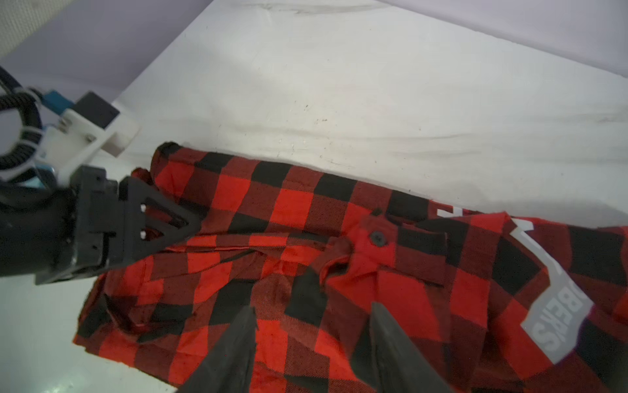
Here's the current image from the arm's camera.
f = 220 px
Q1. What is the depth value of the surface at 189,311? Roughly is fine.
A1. The depth is 23 centimetres.

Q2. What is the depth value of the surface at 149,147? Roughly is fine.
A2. The depth is 32 centimetres.

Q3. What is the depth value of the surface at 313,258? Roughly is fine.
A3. The depth is 22 centimetres.

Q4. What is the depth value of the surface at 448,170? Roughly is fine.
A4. The depth is 26 centimetres.

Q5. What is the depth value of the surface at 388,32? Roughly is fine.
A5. The depth is 34 centimetres.

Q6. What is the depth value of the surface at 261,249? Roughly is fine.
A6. The depth is 24 centimetres.

